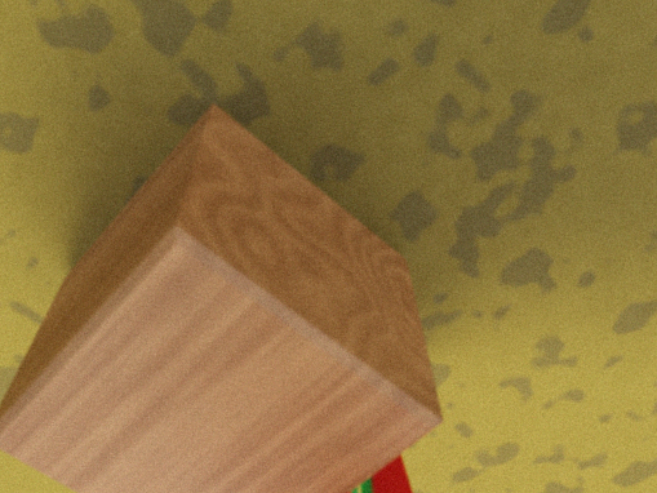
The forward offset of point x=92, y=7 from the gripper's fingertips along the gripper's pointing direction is 0.017 m.
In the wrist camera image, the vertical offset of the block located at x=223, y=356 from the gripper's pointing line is 0.038 m up.
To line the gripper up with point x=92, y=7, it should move 0.040 m to the left and 0.067 m up.
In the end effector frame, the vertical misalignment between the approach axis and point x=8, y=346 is 0.006 m up.
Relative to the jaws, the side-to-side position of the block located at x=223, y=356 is 0.019 m to the left.
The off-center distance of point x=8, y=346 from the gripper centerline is 0.063 m to the left.
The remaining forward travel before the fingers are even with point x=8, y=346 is 0.017 m.
